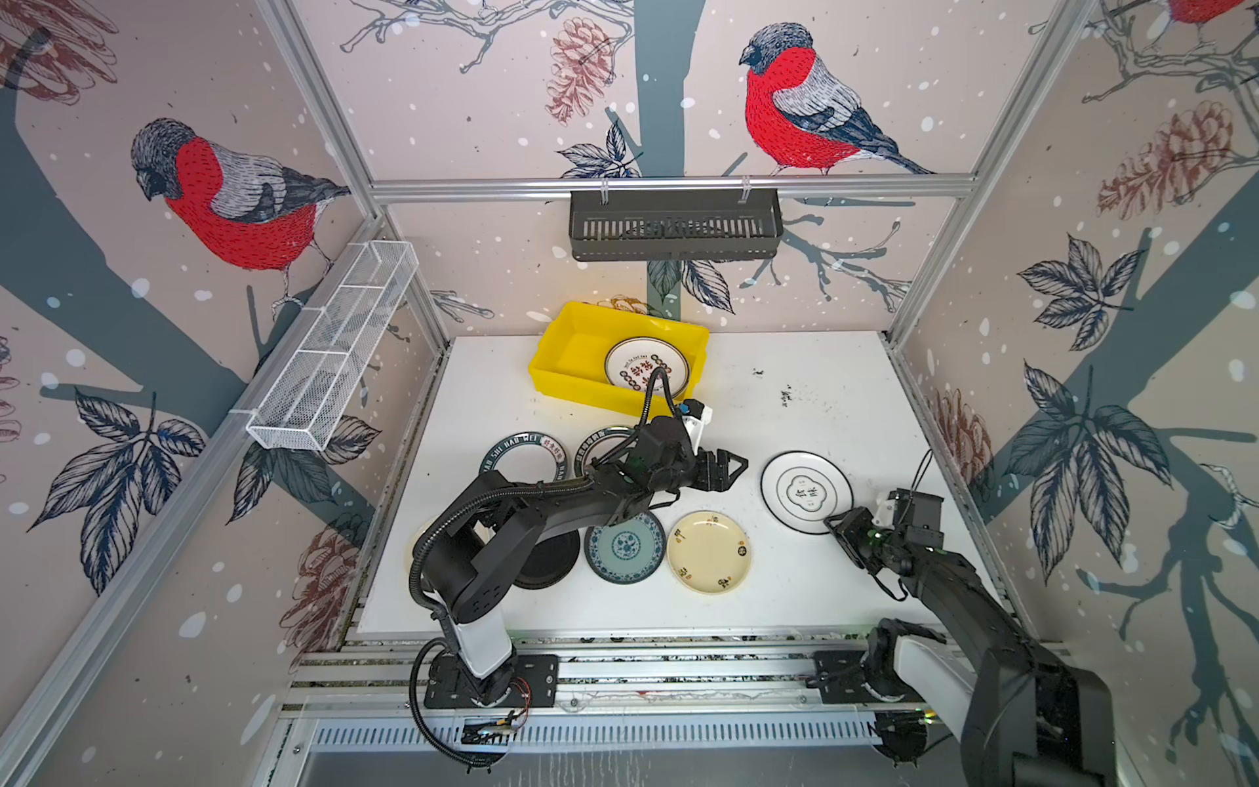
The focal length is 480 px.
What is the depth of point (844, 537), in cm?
79.4
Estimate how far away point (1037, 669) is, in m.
0.442
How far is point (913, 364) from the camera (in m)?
1.241
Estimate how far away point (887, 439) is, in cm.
105.4
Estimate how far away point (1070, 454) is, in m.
0.748
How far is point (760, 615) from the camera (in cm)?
81.5
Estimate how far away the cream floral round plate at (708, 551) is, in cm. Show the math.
Actual span ~ 15.8 cm
Edge pixels: (678, 581), (739, 521)
Apparent span = sqrt((739 - 678)**2 + (581 - 521)**2) = 86 px
Distance from the camera = focal length * actual span / apparent span = 480 * 15.8 / 86 = 88.2 cm
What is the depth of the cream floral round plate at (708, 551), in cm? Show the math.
Actual span ~ 14.3 cm
Edge pixels: (679, 522), (738, 580)
Apparent span = sqrt((738 - 679)**2 + (580 - 522)**2) = 83 px
Distance from the camera = focal length * actual span / apparent span = 480 * 14.3 / 83 = 82.7 cm
